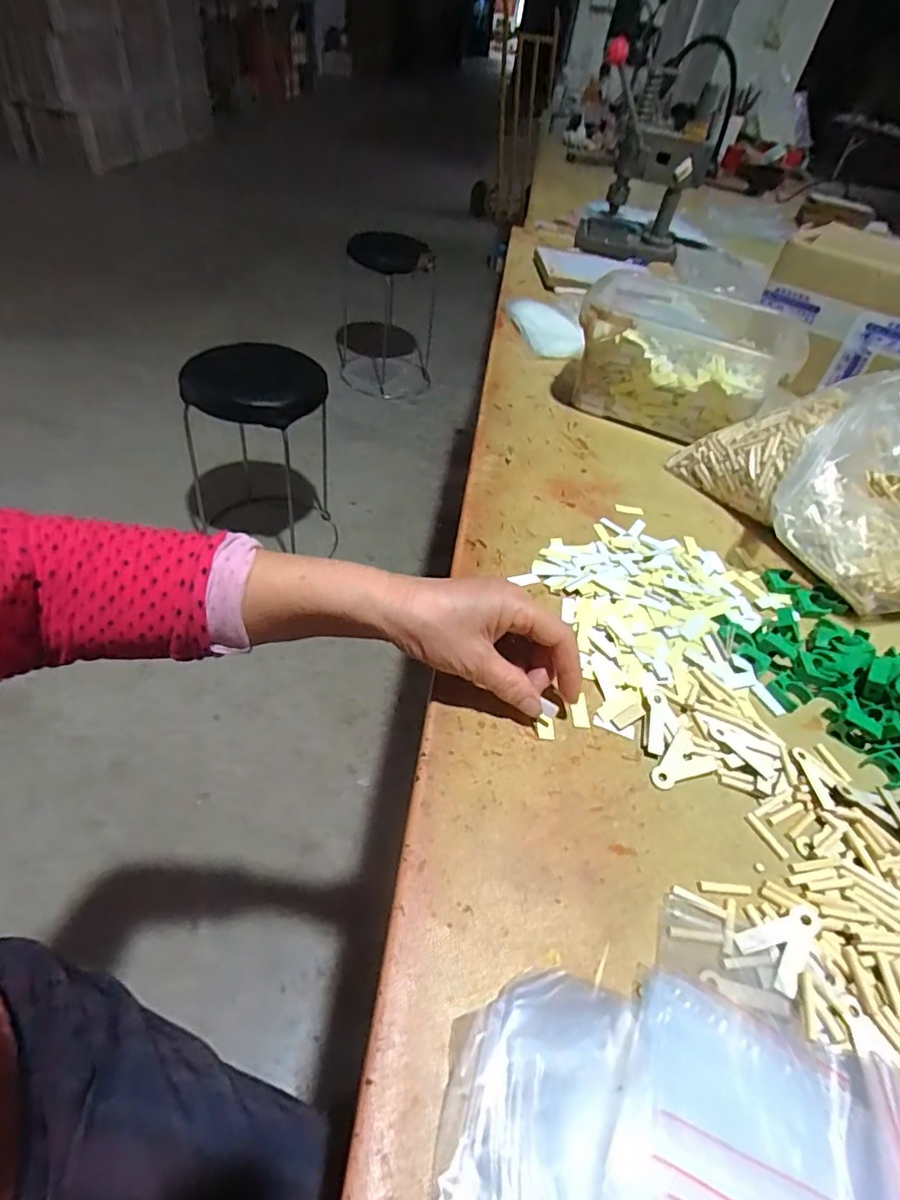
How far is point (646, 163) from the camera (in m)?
1.06
